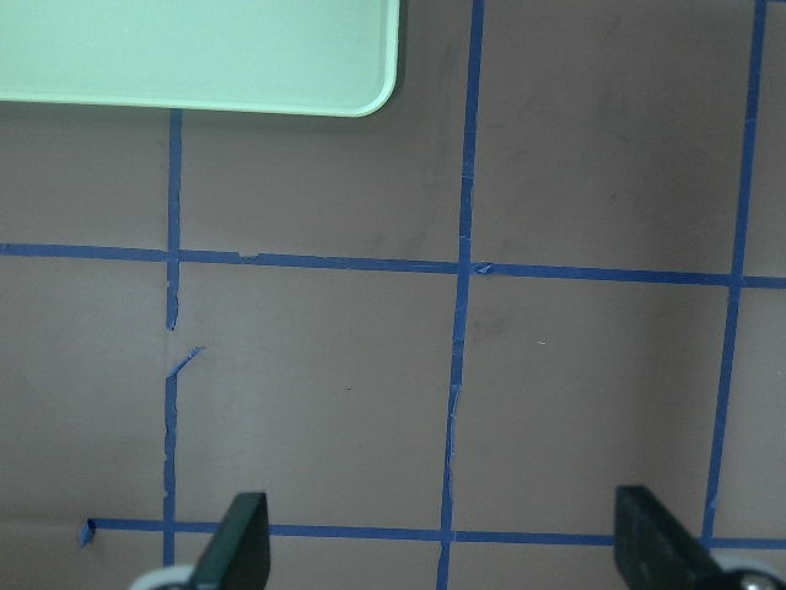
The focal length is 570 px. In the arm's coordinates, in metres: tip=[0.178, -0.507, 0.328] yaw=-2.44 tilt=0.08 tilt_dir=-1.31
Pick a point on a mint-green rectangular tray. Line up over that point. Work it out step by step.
Mint-green rectangular tray: pixel (263, 55)
Spot straight below the gripper: (400, 352)
Offset right in the image ≈ -0.106 m
Offset up in the image ≈ 0.244 m
Image right, in the arm's axes = (cos(yaw), sin(yaw)) = (cos(-2.44), sin(-2.44)) = (-0.764, -0.645)
Image up, in the arm's axes = (-sin(yaw), cos(yaw)) = (0.645, -0.764)
Move = offset right × image right + offset up × image up = -0.106 × (-0.764, -0.645) + 0.244 × (0.645, -0.764) = (0.238, -0.118) m
Goal = tip + move = (0.178, -0.507) + (0.238, -0.118) = (0.416, -0.625) m
Distance to move = √(0.238² + (-0.118)²) = 0.266 m
Lined up already (within 0.02 m)? 0.266 ≥ 0.02, so no
